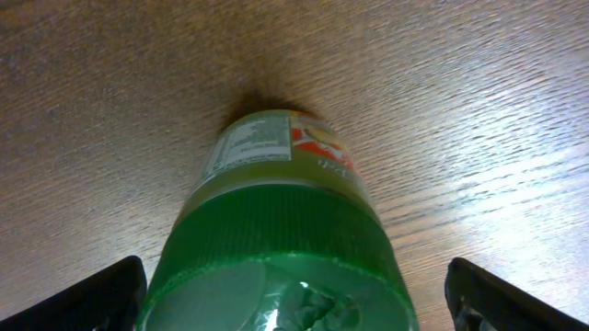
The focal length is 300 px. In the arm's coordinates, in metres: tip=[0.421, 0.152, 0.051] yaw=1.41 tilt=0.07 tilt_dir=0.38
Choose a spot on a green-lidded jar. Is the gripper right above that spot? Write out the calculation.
Green-lidded jar: at (277, 265)
Where the gripper would land: (288, 182)
Error right in the image ~ -0.003 m
Error up in the image ~ 0.032 m, after correcting for the viewing angle (in raw pixels, the point is below the landing spot)
Image right, in the arm's axes = (cos(yaw), sin(yaw)) = (cos(1.41), sin(1.41)) = (0.160, 0.987)
Image up, in the arm's axes = (-sin(yaw), cos(yaw)) = (-0.987, 0.160)
Move = error right * image right + error up * image up = -0.003 * (0.160, 0.987) + 0.032 * (-0.987, 0.160) = (-0.032, 0.002) m
Goal = tip + move = (0.421, 0.152) + (-0.032, 0.002) = (0.389, 0.154) m
Distance to move = sqrt((-0.032)**2 + 0.002**2) = 0.032 m
Lined up (within 0.02 m)? 0.032 >= 0.02, so no
